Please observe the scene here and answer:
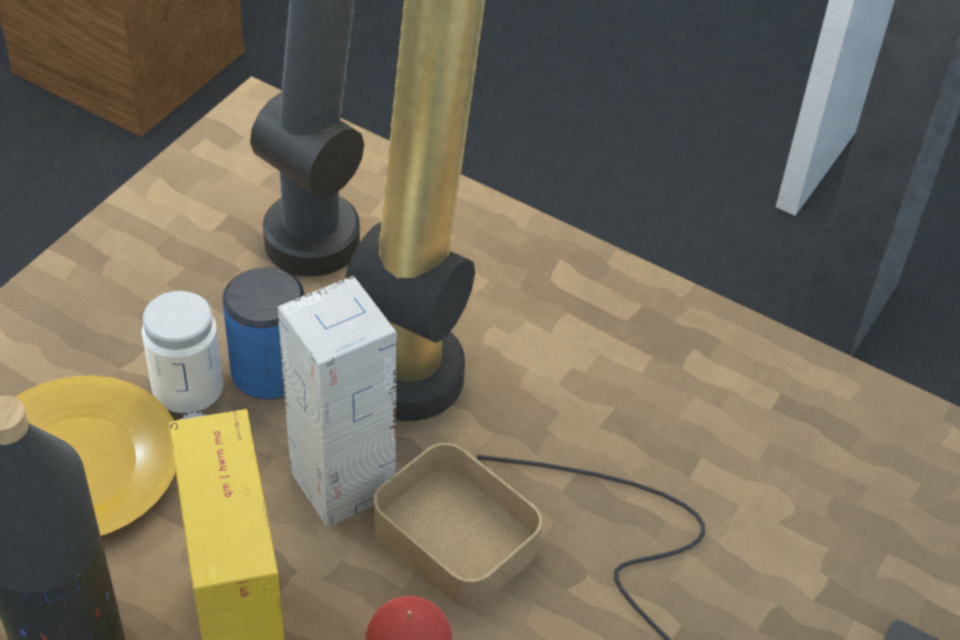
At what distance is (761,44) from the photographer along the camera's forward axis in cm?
300.4

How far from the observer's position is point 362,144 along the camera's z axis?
1.500 m

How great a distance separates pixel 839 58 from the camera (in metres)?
2.437

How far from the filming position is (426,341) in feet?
4.619

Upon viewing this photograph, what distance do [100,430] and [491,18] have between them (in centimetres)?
177.4

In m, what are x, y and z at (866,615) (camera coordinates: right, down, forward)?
(0.332, 0.254, 1.337)

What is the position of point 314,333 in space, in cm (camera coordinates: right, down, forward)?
(-13.0, 1.1, 122.7)

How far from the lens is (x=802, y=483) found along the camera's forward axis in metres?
1.428

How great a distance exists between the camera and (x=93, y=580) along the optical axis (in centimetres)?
117.2

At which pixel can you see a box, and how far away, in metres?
[339, 397], 1.250 metres

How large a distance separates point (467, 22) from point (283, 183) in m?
0.386

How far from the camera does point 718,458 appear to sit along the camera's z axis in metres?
1.443

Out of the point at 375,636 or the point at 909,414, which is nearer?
the point at 375,636

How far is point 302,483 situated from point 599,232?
1335mm

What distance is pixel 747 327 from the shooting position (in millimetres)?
1554

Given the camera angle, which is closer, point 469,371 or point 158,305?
point 158,305

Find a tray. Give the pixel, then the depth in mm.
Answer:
[457, 524], 1377 mm

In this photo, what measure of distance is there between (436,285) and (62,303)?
0.423 metres

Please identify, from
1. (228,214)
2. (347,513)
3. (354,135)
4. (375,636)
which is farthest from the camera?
(228,214)
